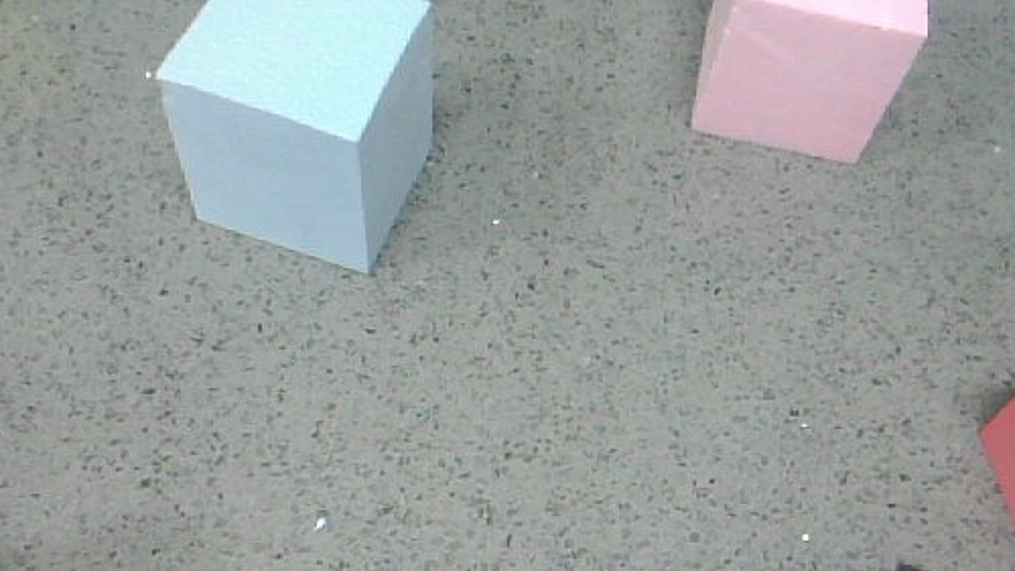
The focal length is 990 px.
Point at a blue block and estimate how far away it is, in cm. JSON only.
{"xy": [297, 82], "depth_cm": 27.9}
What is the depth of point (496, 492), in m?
0.293
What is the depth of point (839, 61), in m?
0.330
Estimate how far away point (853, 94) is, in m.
0.341
